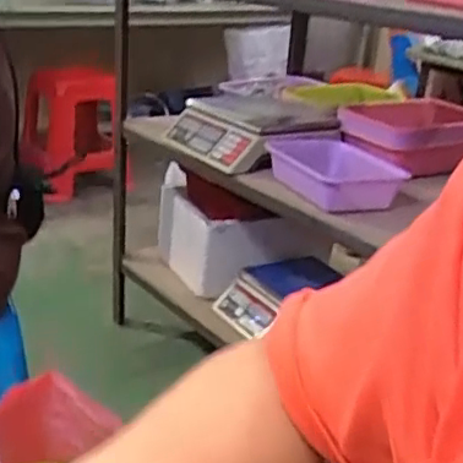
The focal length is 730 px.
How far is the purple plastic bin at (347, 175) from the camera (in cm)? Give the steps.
Opposite edges: (265, 145), (392, 201)
Physical size ≈ 25.0 cm
Size in pixels = √((392 − 265)² + (201 − 145)²) = 139 px
Depth = focal length × physical size / size in pixels = 730 × 25.0 / 139 = 131.3 cm
